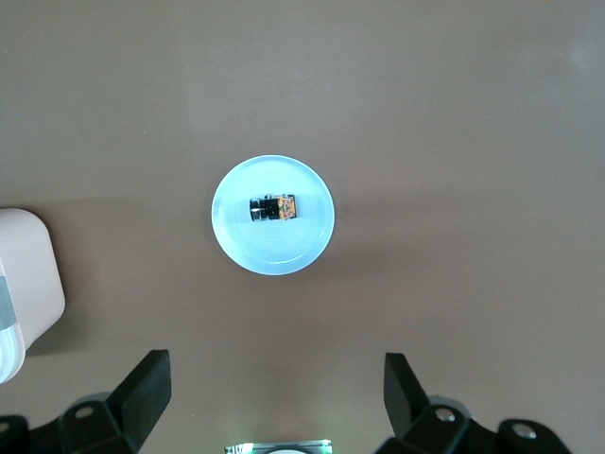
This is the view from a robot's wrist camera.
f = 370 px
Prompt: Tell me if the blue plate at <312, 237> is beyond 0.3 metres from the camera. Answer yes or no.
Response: yes

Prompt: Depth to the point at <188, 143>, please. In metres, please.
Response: About 0.543 metres.

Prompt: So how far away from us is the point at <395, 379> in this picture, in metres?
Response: Roughly 0.128 metres.

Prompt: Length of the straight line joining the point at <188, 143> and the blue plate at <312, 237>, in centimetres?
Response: Roughly 23.5 centimetres.

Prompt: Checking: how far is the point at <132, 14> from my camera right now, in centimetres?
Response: Estimated at 50.1 centimetres.

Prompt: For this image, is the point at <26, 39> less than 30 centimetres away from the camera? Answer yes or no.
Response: no

